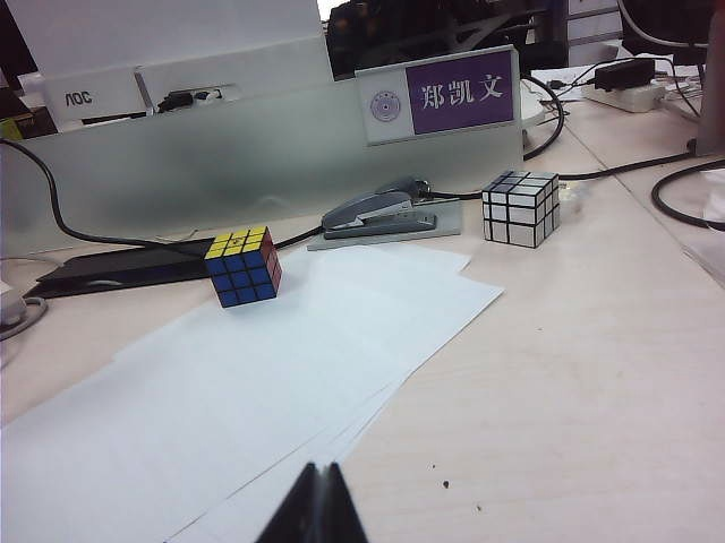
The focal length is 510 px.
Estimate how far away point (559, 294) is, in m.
0.438
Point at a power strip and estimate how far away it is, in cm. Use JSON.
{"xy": [642, 98], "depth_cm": 80.7}
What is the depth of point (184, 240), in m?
0.712
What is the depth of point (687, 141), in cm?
67.4
